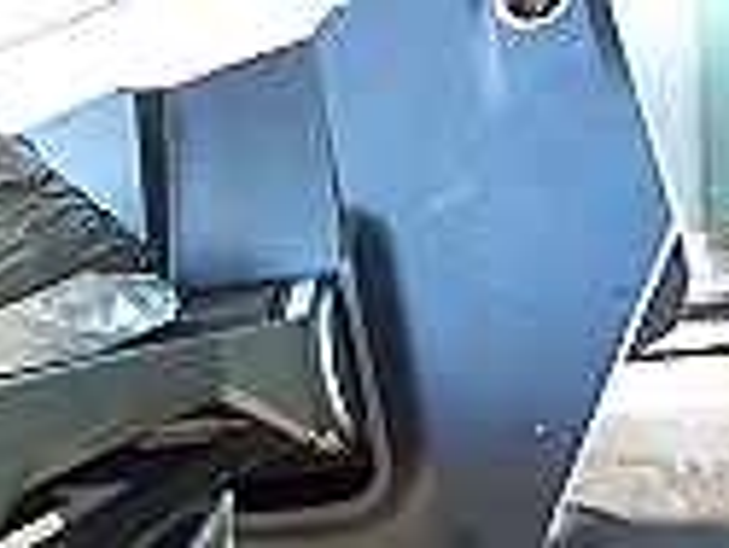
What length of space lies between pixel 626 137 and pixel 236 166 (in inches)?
12.99

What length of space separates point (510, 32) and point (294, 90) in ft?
0.62

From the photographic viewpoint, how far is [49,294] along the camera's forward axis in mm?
284

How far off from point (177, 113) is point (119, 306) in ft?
0.91

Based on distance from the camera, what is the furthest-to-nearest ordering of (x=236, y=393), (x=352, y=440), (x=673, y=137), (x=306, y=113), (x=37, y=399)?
(x=673, y=137)
(x=306, y=113)
(x=352, y=440)
(x=236, y=393)
(x=37, y=399)

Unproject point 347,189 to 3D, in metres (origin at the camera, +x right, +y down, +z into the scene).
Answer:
(-0.015, -0.070, 0.434)

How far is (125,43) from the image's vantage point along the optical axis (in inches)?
30.77

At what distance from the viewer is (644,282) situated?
14.74 inches

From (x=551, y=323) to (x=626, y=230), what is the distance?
82 mm

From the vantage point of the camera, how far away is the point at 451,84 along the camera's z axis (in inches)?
16.48

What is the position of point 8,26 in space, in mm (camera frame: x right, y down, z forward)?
(-603, -422, 850)

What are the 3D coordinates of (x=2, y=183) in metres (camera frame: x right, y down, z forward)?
(-0.193, -0.048, 0.268)

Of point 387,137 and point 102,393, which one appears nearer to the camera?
point 102,393

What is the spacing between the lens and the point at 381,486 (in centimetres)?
39.3

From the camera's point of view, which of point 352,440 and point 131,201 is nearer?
point 352,440

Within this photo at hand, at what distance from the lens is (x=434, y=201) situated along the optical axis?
1.358 feet

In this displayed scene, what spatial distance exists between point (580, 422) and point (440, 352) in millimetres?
105

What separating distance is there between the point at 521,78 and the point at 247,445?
1.067ft

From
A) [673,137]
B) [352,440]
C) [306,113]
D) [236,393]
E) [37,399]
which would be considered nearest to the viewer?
[37,399]

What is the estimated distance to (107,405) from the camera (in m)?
0.18

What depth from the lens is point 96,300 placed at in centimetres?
30.9

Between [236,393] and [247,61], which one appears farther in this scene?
[247,61]

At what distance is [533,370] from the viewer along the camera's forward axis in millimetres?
386
